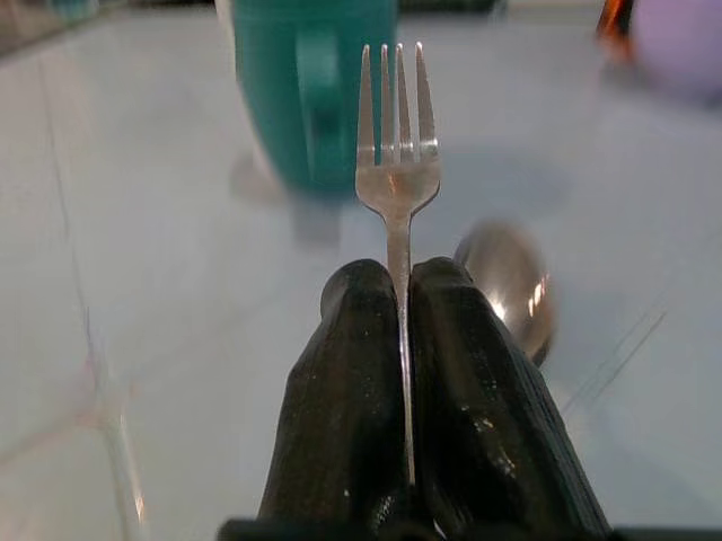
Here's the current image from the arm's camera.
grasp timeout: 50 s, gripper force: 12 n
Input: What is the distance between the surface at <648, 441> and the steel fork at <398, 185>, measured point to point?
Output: Roughly 10 cm.
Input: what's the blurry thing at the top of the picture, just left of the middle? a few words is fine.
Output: a teal mug with a handle
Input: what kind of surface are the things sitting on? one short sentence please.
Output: they're on a pale, whitish surface with some lines and scratches on it.
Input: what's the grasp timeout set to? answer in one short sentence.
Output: the grasp timeout is set to 50 s.
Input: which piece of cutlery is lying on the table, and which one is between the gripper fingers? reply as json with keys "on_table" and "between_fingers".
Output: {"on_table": "spoon", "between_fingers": "fork"}
